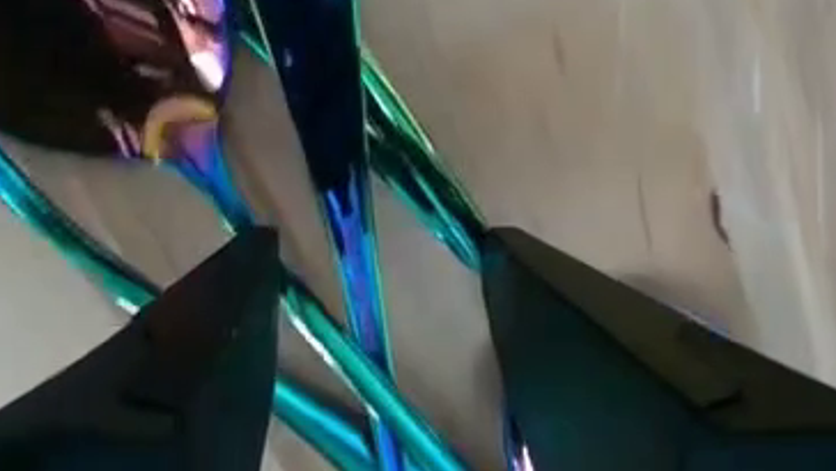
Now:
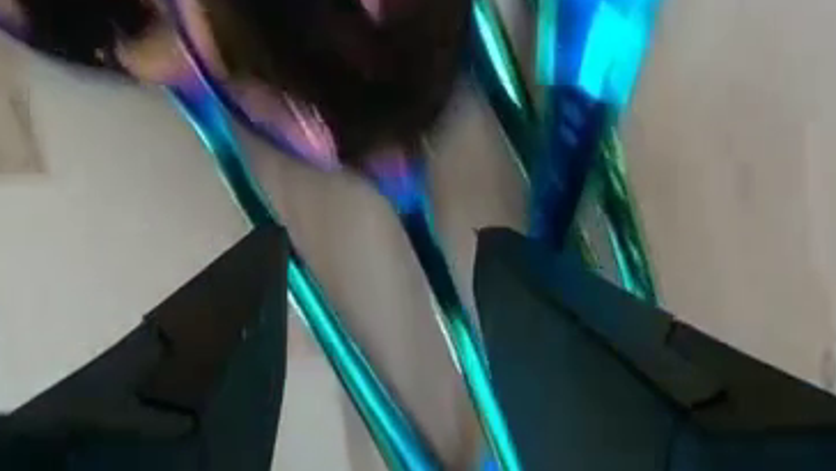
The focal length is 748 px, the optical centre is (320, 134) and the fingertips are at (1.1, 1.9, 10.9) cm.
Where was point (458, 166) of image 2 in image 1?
[256, 121]
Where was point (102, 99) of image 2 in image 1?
out of view
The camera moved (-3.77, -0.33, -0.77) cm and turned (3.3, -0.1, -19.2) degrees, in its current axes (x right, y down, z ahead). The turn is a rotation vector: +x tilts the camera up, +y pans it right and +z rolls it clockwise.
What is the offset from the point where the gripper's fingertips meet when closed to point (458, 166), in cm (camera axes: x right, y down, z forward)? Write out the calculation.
Same point in image 1: (256, 121)
Lens distortion: small
Without the rotation = (256, 121) rotated by (-3.3, 0.1, 19.2) degrees = (258, 143)
Shift in x = 258 - 458 = -200 px
Pixels from centre = 258 - 320 = -62 px
Depth = (focal length × move right - pixels from centre × move ahead) / shift = (748 × (-3.77) - (-62) × (-0.77)) / (-200) = (-2819.96 - 47.74) / (-200) = -2867.7 / (-200) = 14.3 cm
Right of the camera = (x - centre x) × depth / focal length = (458 - 320) × 14.3 / 748 = 2.6 cm
Down from the camera = (y - centre y) × depth / focal length = (166 - 134) × 14.3 / 748 = 0.6 cm
From the fingertips = (right, down, depth) - fingertips = (2.6, 0.6, 14.3) - (1.1, 1.9, 10.9) = (1.5, -1.3, 3.4) cm
Between the fingers? no
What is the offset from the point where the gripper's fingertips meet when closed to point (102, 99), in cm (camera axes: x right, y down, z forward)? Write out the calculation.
Same point in image 1: out of view, so can't triangulate
Depth by eye ≈ 14.1 cm
Right of the camera = (x - centre x) × depth / focal length = (102 - 320) × 14.1 / 748 = -4.1 cm
Down from the camera = (y - centre y) × depth / focal length = (99 - 134) × 14.1 / 748 = -0.7 cm
From the fingertips = (right, down, depth) - fingertips = (-4.1, -0.7, 14.1) - (1.1, 1.9, 10.9) = (-5.2, -2.6, 3.2) cm
Between the fingers? no
